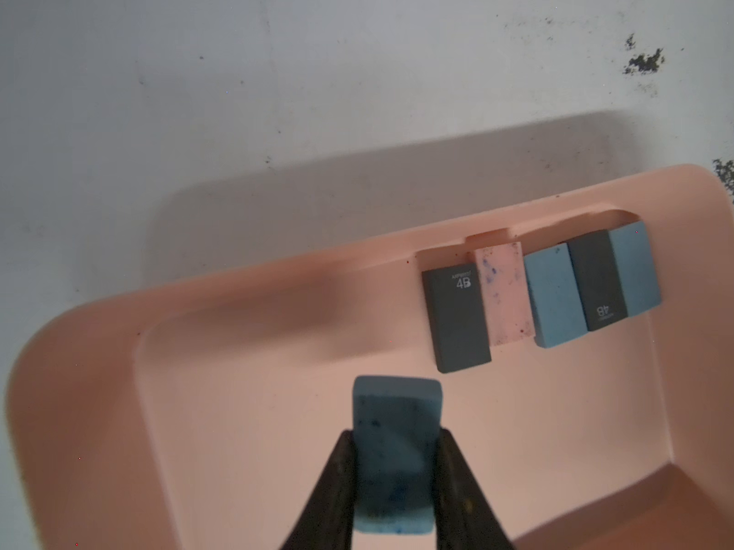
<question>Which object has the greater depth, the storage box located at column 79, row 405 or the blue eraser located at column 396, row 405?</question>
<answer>The storage box</answer>
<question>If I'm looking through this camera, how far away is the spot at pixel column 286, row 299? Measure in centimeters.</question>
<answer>14.0cm</answer>
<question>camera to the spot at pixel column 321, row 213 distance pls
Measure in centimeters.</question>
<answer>14.2cm</answer>
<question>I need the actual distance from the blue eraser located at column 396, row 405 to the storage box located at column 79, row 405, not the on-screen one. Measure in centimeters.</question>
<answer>10.6cm</answer>
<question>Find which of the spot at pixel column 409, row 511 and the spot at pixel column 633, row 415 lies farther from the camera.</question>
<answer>The spot at pixel column 633, row 415</answer>
